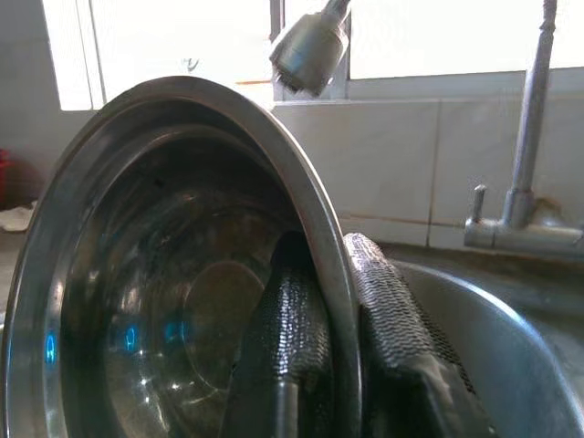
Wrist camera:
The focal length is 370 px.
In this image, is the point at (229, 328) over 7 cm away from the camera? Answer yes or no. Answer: yes
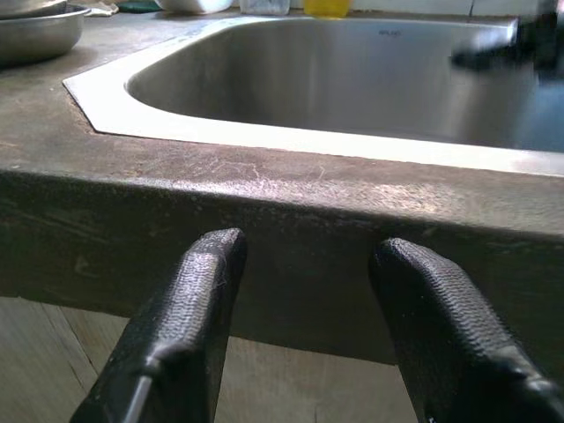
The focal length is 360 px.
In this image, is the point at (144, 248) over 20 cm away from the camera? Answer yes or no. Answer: no
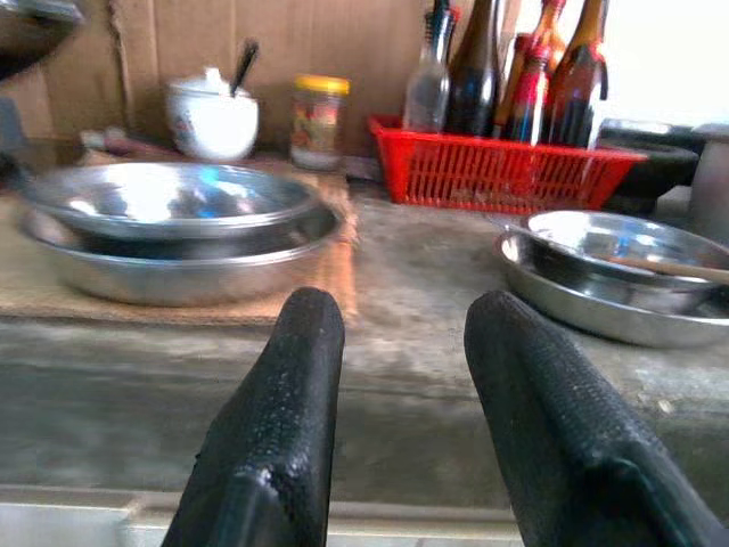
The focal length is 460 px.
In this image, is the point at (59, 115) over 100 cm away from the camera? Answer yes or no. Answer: no
